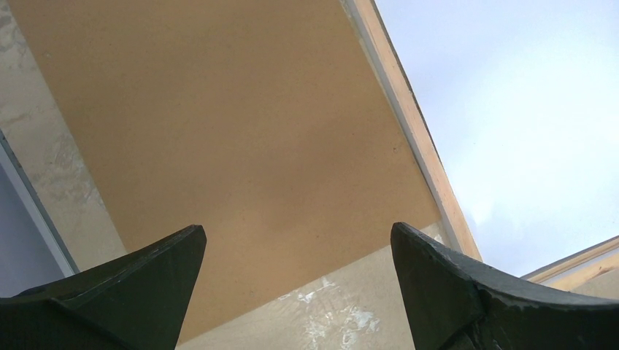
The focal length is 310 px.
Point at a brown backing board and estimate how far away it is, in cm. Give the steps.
Location: (222, 101)
Edge pixels: (92, 173), (360, 46)
Apparent span = √((360 - 92)² + (173 - 46)²) = 297 px
Actual span ≈ 30.3 cm
Depth = focal length · actual span / apparent span = 310 · 30.3 / 297 = 31.6 cm
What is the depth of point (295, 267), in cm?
31.9
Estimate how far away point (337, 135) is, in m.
0.322
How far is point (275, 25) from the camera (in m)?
0.321
